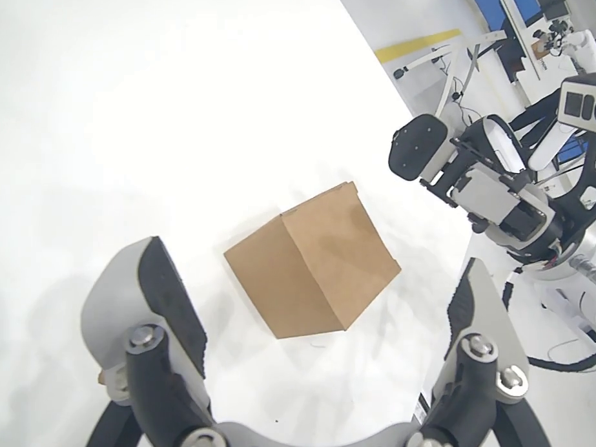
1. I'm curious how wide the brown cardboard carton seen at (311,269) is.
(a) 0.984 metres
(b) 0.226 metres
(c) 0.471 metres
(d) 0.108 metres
d
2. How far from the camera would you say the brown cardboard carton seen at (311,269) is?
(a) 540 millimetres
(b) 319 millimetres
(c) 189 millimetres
c
